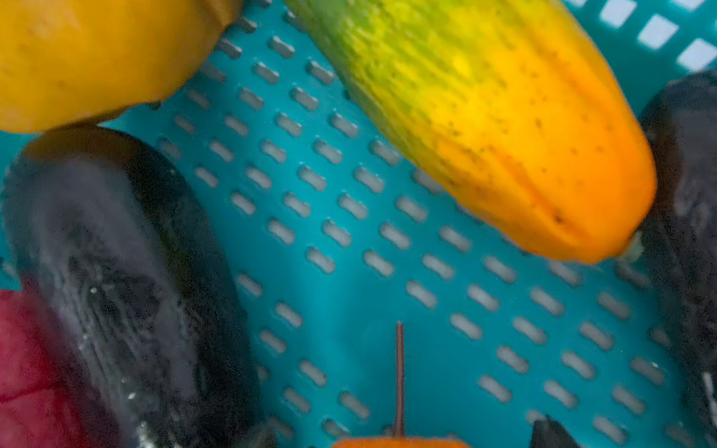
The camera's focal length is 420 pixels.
### Between the cucumber at [443, 53] and the surface at [47, 243], which is further from where the shot was taken? Not visible? Then just say 'null'.
the surface at [47, 243]

### How far is the surface at [537, 342] from the surface at [323, 169]? (Unit: cm)
7.7 cm

